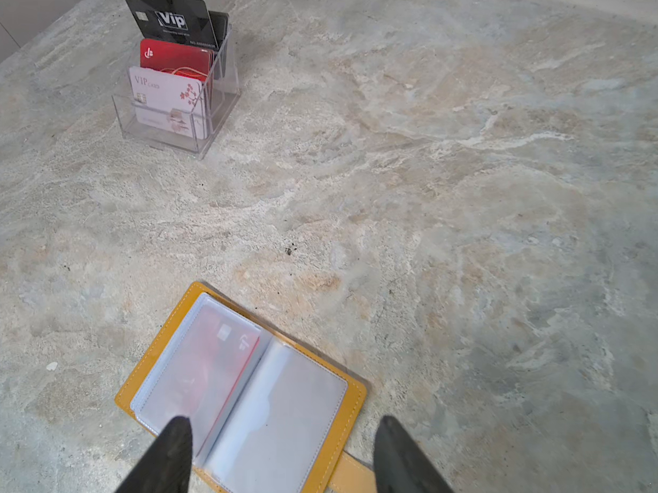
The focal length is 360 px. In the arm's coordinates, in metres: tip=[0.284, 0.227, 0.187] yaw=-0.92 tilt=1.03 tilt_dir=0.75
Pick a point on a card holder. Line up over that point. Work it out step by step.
Card holder: at (158, 347)
Spot straight below the gripper: (313, 456)
Offset right in the picture ≈ -0.119 m
Offset up in the picture ≈ 0.072 m
Picture right, in the arm's axes = (cos(yaw), sin(yaw)) = (cos(-0.92), sin(-0.92)) = (0.606, -0.796)
Picture up, in the arm's axes = (-sin(yaw), cos(yaw)) = (0.796, 0.606)
Move = offset right × picture right + offset up × picture up = -0.119 × (0.606, -0.796) + 0.072 × (0.796, 0.606) = (-0.015, 0.138) m
Goal = tip + move = (0.284, 0.227) + (-0.015, 0.138) = (0.269, 0.365) m
Length of the move = √((-0.015)² + 0.138²) = 0.139 m
Lined up to begin with (within 0.02 m)? 0.139 ≥ 0.02, so no
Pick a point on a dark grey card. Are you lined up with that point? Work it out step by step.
Dark grey card: at (183, 23)
Spot straight below the gripper: (313, 456)
Offset right in the picture ≈ -0.104 m
Offset up in the picture ≈ 0.353 m
Picture right, in the arm's axes = (cos(yaw), sin(yaw)) = (cos(-0.92), sin(-0.92)) = (0.606, -0.796)
Picture up, in the arm's axes = (-sin(yaw), cos(yaw)) = (0.796, 0.606)
Move = offset right × picture right + offset up × picture up = -0.104 × (0.606, -0.796) + 0.353 × (0.796, 0.606) = (0.218, 0.297) m
Goal = tip + move = (0.284, 0.227) + (0.218, 0.297) = (0.502, 0.524) m
Length of the move = √(0.218² + 0.297²) = 0.368 m
Lined up (within 0.02 m)? 0.368 ≥ 0.02, so no
